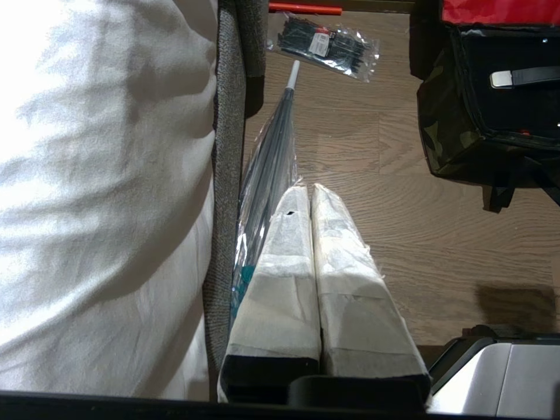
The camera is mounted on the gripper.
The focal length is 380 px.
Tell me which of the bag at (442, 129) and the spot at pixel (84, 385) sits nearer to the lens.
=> The spot at pixel (84, 385).
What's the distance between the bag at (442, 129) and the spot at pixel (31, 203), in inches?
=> 26.7in.
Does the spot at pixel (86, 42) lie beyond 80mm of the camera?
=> Yes.
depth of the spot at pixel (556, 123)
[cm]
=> 60.4cm.
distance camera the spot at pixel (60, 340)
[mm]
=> 157mm.
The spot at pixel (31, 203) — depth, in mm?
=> 149mm.
